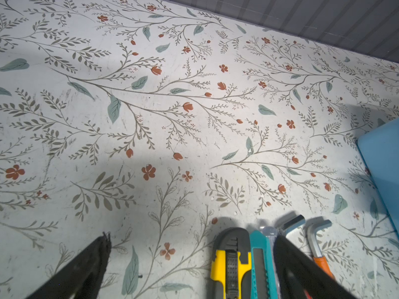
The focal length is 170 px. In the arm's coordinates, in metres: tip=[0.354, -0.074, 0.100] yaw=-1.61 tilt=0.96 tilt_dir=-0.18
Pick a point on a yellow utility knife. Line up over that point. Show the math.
Yellow utility knife: pixel (231, 267)
Going straight down, the gripper lands at: (171, 245)
Gap right in the picture ~ 0.057 m
Gap up in the picture ~ -0.018 m
Picture right, in the arm's axes = (cos(yaw), sin(yaw)) = (cos(-1.61), sin(-1.61)) = (-0.039, -0.999)
Picture up, in the arm's axes = (-sin(yaw), cos(yaw)) = (0.999, -0.039)
Move = gap right * picture right + gap up * picture up = 0.057 * (-0.039, -0.999) + (-0.018) * (0.999, -0.039) = (-0.020, -0.056) m
New position = tip + move = (0.354, -0.074) + (-0.020, -0.056) = (0.334, -0.130) m
Length of the move = sqrt((-0.020)**2 + (-0.056)**2) = 0.059 m
Lined up before moving (within 0.02 m)? 0.059 >= 0.02, so no
